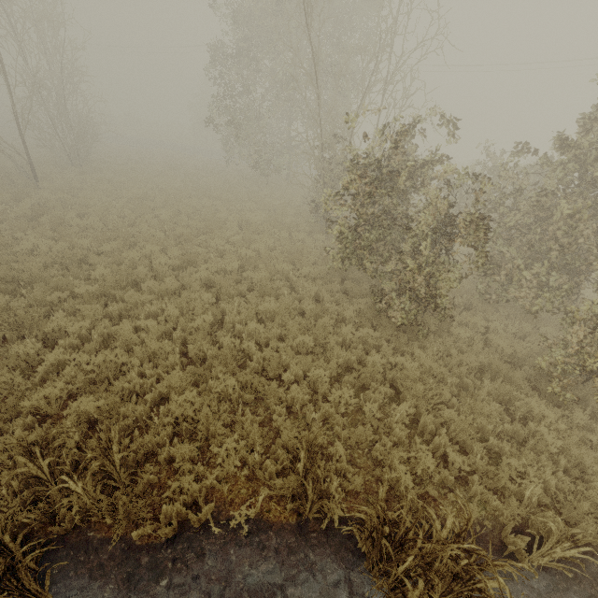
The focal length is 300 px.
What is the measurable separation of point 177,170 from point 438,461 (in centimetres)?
2570

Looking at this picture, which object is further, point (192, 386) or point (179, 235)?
point (179, 235)

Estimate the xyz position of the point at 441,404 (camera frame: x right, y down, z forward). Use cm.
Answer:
(315, 233, 662)

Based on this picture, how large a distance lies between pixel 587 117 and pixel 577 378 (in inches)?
246

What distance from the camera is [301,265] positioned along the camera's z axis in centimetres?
1113

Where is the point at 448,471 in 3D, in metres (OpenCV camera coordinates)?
(2.50, 2.89, 5.01)

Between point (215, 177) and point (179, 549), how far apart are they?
72.9 ft

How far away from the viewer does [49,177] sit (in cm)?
1862

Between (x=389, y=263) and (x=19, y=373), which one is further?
(x=389, y=263)

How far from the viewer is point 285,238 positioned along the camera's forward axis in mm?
14164

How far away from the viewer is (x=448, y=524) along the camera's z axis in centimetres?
330

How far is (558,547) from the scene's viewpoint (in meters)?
3.92

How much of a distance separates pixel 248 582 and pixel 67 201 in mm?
17262

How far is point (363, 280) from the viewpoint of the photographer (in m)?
10.6

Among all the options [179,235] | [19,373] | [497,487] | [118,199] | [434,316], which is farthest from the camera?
[118,199]

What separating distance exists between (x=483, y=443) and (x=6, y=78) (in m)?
23.8

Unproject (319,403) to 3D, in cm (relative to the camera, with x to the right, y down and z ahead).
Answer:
(40, 210, 603)

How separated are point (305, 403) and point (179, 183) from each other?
18806 mm

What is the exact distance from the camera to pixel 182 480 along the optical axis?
14.3 ft

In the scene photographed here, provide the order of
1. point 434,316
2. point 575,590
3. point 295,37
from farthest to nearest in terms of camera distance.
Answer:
1. point 295,37
2. point 434,316
3. point 575,590

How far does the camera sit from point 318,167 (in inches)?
518

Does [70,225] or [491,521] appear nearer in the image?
[491,521]

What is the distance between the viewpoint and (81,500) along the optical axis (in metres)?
4.15
